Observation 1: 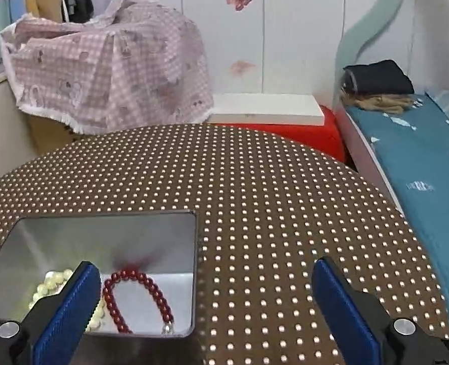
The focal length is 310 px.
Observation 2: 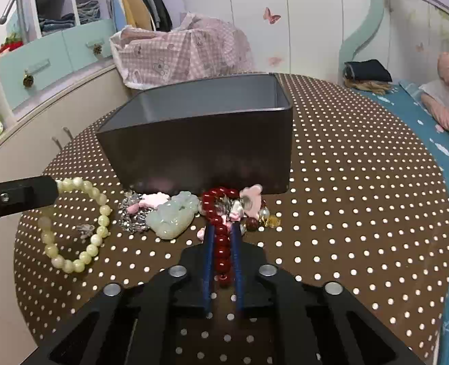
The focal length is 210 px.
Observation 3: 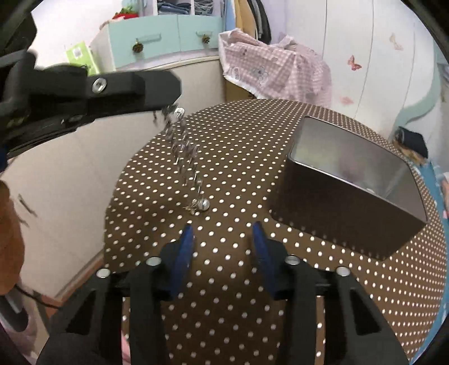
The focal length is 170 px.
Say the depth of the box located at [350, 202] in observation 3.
10cm or so.
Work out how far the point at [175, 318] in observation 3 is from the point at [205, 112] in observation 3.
I'd say 34cm.
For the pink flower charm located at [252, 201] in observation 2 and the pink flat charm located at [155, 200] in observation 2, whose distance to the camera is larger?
The pink flat charm, it's more distant.
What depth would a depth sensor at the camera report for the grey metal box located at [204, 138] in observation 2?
Its depth is about 13cm.
